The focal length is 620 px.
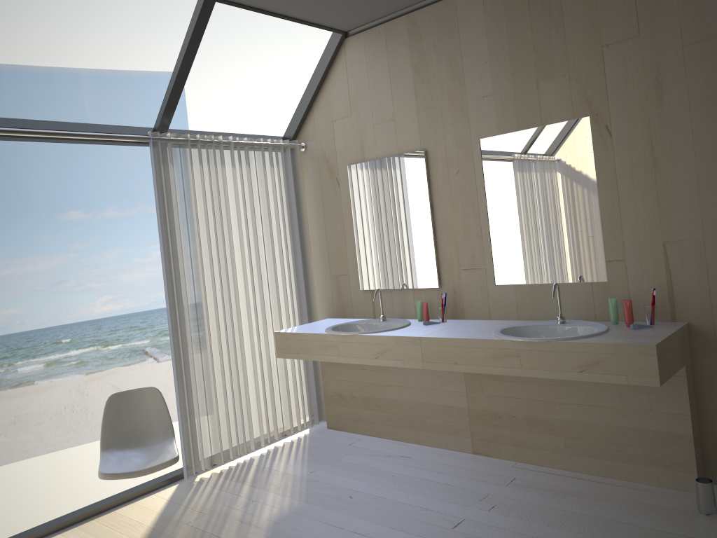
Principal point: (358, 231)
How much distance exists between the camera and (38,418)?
12.4m

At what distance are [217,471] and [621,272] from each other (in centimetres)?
264

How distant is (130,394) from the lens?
3.28m

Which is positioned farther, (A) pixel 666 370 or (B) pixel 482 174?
(B) pixel 482 174

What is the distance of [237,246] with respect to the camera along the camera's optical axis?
13.5ft

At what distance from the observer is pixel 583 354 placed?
109 inches

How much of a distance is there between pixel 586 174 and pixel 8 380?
12.4m

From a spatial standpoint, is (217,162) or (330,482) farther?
(217,162)

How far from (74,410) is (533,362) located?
40.1ft

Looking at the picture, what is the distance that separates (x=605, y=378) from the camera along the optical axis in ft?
8.92

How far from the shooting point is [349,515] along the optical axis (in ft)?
9.96

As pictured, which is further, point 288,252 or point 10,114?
point 10,114

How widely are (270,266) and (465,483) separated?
191cm

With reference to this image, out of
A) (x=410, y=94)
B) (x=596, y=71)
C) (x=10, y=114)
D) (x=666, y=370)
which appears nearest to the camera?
(x=666, y=370)

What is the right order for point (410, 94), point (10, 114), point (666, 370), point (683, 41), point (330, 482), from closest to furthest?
point (666, 370), point (683, 41), point (330, 482), point (410, 94), point (10, 114)

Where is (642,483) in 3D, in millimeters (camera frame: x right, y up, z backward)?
(1390, -1232, -3034)

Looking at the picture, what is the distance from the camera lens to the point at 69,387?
12704mm

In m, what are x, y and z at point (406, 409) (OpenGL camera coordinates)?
(0.31, -1.14, -3.97)

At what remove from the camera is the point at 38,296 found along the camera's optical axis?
12.5 metres

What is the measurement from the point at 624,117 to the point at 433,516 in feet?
7.09

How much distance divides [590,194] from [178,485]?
9.43 ft

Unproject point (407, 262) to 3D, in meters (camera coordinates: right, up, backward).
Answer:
(0.32, -0.20, -4.03)

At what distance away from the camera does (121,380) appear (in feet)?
43.5
